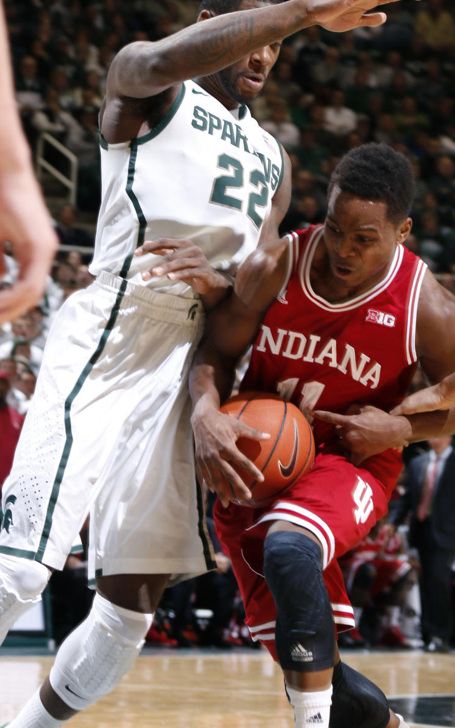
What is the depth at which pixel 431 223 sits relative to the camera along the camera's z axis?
102 ft

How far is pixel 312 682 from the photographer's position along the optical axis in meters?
6.23

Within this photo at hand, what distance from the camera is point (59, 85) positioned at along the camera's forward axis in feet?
91.6

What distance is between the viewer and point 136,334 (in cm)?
723

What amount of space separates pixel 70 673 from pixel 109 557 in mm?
343

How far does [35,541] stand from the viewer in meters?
6.57

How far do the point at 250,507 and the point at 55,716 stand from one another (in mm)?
811

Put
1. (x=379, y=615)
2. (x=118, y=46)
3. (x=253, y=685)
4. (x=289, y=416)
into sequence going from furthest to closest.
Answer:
(x=118, y=46) → (x=379, y=615) → (x=253, y=685) → (x=289, y=416)

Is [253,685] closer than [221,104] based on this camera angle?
No

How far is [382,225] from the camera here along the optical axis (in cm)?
675

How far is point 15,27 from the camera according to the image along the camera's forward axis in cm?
2922

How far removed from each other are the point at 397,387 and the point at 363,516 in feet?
2.12

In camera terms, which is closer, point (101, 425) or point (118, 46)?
point (101, 425)

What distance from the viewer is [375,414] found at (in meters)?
7.09

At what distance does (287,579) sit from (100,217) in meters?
1.71

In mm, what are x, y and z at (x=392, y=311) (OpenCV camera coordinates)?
(471, -151, 7071)

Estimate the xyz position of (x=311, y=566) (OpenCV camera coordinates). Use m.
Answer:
(0.21, 0.51, 6.27)

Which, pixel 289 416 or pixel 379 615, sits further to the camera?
pixel 379 615

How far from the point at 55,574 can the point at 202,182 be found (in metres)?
12.0

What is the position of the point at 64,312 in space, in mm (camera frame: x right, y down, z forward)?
(-476, -151, 7267)

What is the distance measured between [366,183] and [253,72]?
0.85m

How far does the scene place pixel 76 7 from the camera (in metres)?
31.7

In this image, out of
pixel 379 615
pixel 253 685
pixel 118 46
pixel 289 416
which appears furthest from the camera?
pixel 118 46
